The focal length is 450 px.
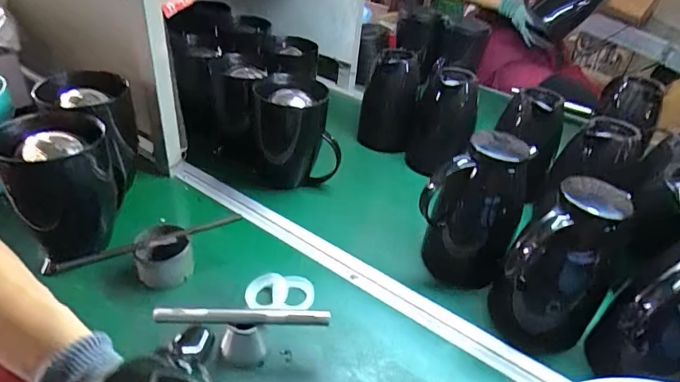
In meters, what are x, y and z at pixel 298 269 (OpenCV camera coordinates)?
(-0.062, 0.118, 0.671)

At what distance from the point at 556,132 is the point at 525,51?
73.8 cm

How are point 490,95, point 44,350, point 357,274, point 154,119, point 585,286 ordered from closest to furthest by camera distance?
point 44,350
point 585,286
point 357,274
point 154,119
point 490,95

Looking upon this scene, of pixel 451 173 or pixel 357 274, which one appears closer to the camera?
pixel 451 173

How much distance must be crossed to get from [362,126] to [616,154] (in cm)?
59.2

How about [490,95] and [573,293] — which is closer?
[573,293]

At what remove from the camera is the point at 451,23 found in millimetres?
1168

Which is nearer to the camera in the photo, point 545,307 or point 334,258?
point 545,307

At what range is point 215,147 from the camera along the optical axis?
900 millimetres

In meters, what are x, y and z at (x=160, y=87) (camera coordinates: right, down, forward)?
(-0.298, -0.171, 0.739)

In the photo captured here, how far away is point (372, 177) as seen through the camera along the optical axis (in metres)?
0.859

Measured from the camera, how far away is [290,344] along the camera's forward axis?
56.2 centimetres

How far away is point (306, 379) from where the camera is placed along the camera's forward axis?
1.748ft

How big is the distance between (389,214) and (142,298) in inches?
16.31

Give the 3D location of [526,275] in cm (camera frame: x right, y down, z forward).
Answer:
(25.0, 11.4, 59.7)

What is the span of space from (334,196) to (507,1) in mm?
938

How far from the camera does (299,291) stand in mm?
635

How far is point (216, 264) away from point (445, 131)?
0.672m

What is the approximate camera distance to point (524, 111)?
82.0 cm

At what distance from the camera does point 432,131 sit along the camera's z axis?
109.5cm

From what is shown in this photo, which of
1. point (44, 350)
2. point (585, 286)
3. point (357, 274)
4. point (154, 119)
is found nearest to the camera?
point (44, 350)

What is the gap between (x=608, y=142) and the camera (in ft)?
2.352

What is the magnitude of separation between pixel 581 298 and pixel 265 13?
1090 millimetres
